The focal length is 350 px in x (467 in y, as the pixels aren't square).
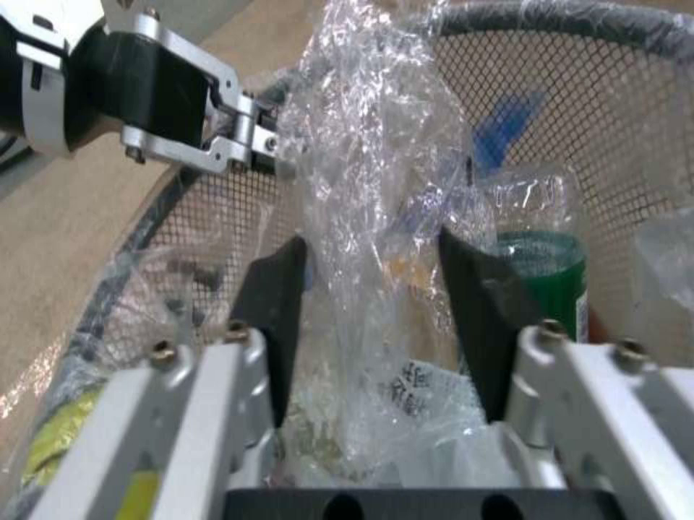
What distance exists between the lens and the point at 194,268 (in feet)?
0.617

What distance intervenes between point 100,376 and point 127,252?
4.6 centimetres

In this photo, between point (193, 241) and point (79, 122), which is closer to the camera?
point (79, 122)

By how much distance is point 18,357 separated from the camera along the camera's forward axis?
2.247 feet

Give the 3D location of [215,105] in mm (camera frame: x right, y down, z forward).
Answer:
(-65, -57, 172)

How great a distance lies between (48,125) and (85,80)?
0.022m

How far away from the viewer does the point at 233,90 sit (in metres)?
0.174

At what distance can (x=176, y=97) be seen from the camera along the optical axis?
0.504 feet

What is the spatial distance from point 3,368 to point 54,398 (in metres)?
0.789

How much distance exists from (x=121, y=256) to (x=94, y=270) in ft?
2.530

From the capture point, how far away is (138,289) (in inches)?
6.40

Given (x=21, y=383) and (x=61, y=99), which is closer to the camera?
(x=61, y=99)

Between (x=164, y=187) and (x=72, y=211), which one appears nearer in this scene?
(x=164, y=187)

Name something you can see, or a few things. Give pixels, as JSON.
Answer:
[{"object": "green-labelled bottle", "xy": [552, 279]}]

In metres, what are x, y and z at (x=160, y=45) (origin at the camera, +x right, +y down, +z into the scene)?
(-0.076, -0.066, 0.141)

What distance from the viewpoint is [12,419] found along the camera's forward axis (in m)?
0.611

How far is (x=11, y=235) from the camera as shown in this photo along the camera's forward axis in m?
0.892

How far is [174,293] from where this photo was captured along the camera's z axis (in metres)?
0.177
